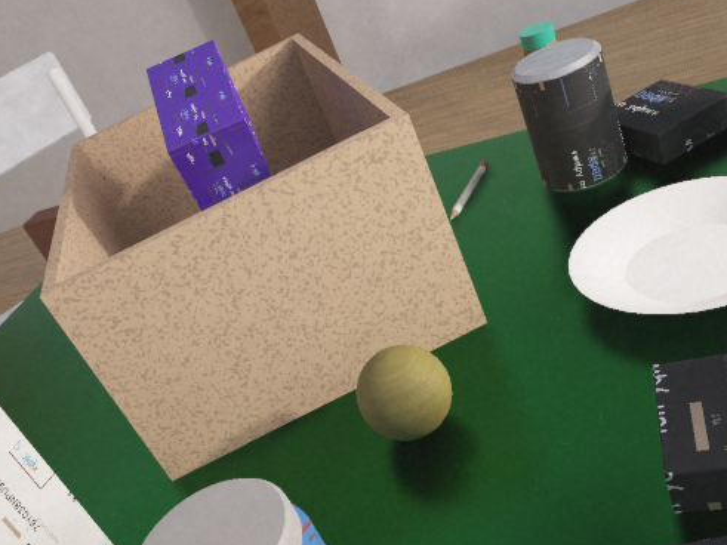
Input: Distance of the ball at (403, 393) from the lens in inches? Round it. Number only.
Output: 19
Input: Please report the distance between the lens and point (148, 373). Answer in inches. Round it. Number only.
Output: 22
Input: Report the depth value at point (690, 73). Answer in inches. Round it. Number only.
Output: 97
